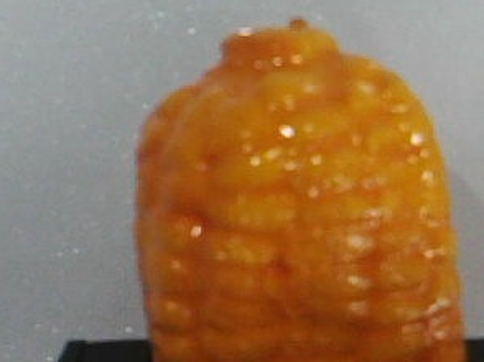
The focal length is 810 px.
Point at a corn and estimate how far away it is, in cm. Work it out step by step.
Location: (293, 232)
Opposite edges: (152, 327), (457, 302)
Size in the image = √((457 - 152)² + (327 - 302)²) = 306 px
Real size ≈ 3.6 cm
Depth = focal length × real size / size in the image = 810 × 3.6 / 306 = 9.5 cm
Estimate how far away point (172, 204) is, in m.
0.091
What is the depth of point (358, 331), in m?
0.090
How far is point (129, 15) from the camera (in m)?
0.142
